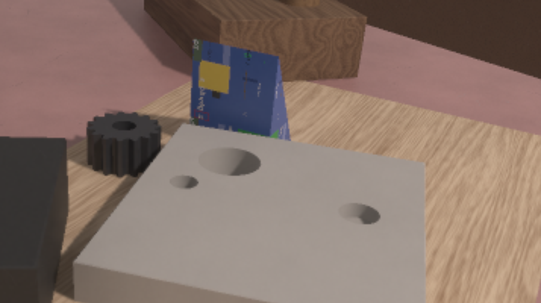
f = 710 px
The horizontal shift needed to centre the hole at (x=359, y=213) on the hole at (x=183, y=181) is 7.6 centimetres.
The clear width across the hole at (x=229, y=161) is 2.9 centimetres.
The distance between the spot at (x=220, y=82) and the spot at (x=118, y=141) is 6.3 centimetres.
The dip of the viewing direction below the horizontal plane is 25 deg.
